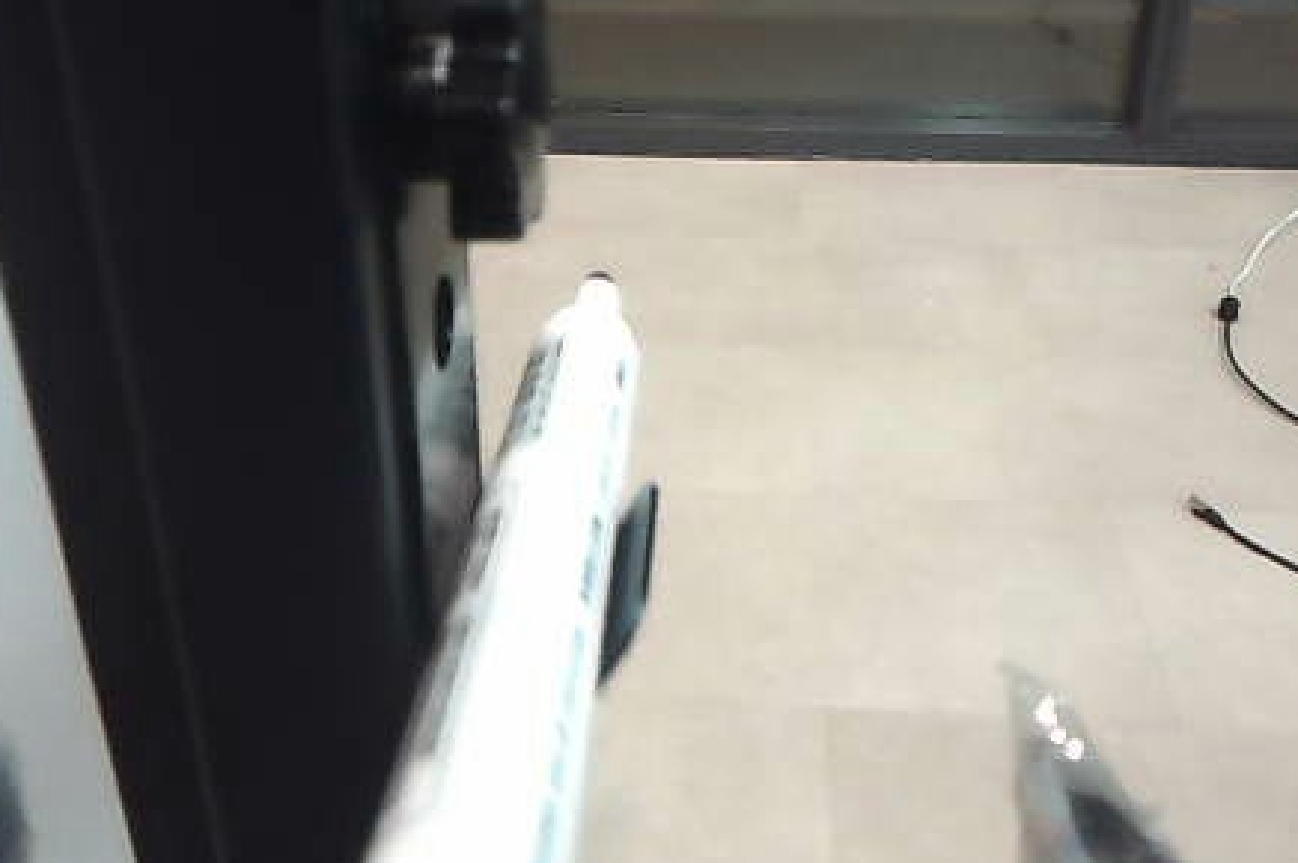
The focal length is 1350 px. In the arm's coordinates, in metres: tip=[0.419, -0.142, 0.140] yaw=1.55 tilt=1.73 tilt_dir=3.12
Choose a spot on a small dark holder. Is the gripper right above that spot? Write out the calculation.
Small dark holder: pixel (623, 572)
Spot straight below the gripper: (516, 851)
Error right in the picture ≈ 0.006 m
Error up in the picture ≈ 0.039 m
Picture right, in the arm's axes = (cos(yaw), sin(yaw)) = (cos(1.55), sin(1.55)) = (0.021, 1.000)
Picture up, in the arm's axes = (-sin(yaw), cos(yaw)) = (-1.000, 0.021)
Move = error right · picture right + error up · picture up = 0.006 · (0.021, 1.000) + 0.039 · (-1.000, 0.021) = (-0.039, 0.007) m
New position = tip + move = (0.419, -0.142) + (-0.039, 0.007) = (0.380, -0.135) m
Distance to move = √((-0.039)² + 0.007²) = 0.040 m
Lined up (within 0.02 m)? 0.040 ≥ 0.02, so no
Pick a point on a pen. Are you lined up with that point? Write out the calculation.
Pen: pixel (519, 641)
Spot straight below the gripper: (516, 851)
Error right in the picture ≈ -0.002 m
Error up in the picture ≈ 0.022 m
Picture right, in the arm's axes = (cos(yaw), sin(yaw)) = (cos(1.55), sin(1.55)) = (0.021, 1.000)
Picture up, in the arm's axes = (-sin(yaw), cos(yaw)) = (-1.000, 0.021)
Move = error right · picture right + error up · picture up = -0.002 · (0.021, 1.000) + 0.022 · (-1.000, 0.021) = (-0.022, -0.002) m
New position = tip + move = (0.419, -0.142) + (-0.022, -0.002) = (0.397, -0.144) m
Distance to move = √((-0.022)² + (-0.002)²) = 0.022 m
Lined up (within 0.02 m)? 0.022 ≥ 0.02, so no
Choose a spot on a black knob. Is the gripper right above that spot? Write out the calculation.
Black knob: pixel (468, 93)
Spot straight below the gripper: (516, 851)
Error right in the picture ≈ -0.006 m
Error up in the picture ≈ 0.029 m
Picture right, in the arm's axes = (cos(yaw), sin(yaw)) = (cos(1.55), sin(1.55)) = (0.021, 1.000)
Picture up, in the arm's axes = (-sin(yaw), cos(yaw)) = (-1.000, 0.021)
Move = error right · picture right + error up · picture up = -0.006 · (0.021, 1.000) + 0.029 · (-1.000, 0.021) = (-0.029, -0.005) m
New position = tip + move = (0.419, -0.142) + (-0.029, -0.005) = (0.390, -0.147) m
Distance to move = √((-0.029)² + (-0.005)²) = 0.029 m
Lined up (within 0.02 m)? 0.029 ≥ 0.02, so no
